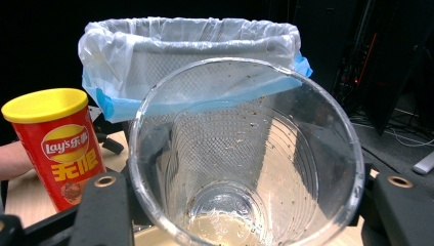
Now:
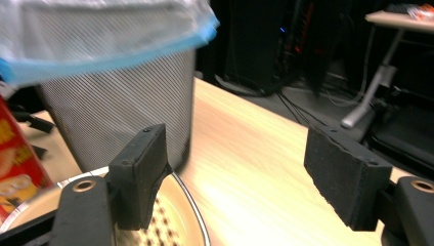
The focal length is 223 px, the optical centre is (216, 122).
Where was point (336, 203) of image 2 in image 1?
on the gripper
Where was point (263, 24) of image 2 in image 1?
[320, 55]
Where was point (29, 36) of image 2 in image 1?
[134, 76]
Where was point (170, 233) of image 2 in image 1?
out of view
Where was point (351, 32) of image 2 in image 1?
[425, 64]
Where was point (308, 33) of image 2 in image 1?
[370, 64]
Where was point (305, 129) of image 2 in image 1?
hidden
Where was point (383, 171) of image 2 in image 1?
on the gripper
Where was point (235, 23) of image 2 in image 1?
hidden
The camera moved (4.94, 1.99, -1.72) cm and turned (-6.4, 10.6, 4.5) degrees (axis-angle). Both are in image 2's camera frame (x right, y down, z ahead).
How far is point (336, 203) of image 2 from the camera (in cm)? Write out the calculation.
Match in image 1: it moves with the camera, so can't triangulate
Estimated depth ≈ 8.0 cm
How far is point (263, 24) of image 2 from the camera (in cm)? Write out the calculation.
Match in image 1: (320, 55)
Lens distortion: small
With the camera's turn undone = (320, 55) rotated by (6.4, -10.6, -4.5) degrees = (270, 26)
Shift in x = 270 - 263 = 7 px, too small to triangulate
Estimated depth ≈ 160.0 cm
